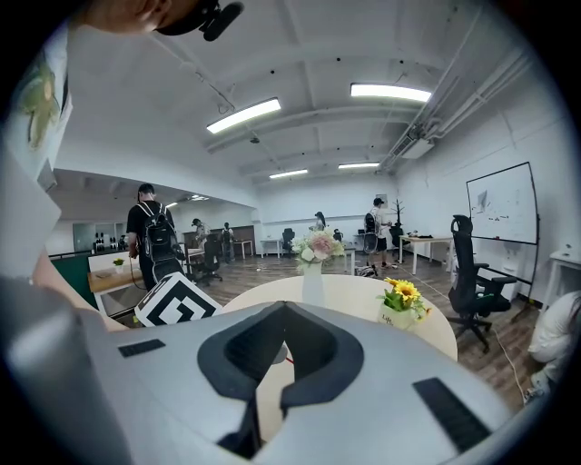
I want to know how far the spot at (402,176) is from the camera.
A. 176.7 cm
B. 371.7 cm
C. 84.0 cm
B. 371.7 cm
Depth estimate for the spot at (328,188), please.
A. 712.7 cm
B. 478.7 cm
B. 478.7 cm
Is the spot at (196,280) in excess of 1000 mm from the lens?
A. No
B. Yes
B. Yes
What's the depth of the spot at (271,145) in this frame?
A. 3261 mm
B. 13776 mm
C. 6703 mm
A. 3261 mm
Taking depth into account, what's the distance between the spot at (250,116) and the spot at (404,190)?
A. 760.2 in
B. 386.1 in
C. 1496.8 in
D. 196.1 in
D. 196.1 in
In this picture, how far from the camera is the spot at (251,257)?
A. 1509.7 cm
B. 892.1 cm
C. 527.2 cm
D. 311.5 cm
C. 527.2 cm
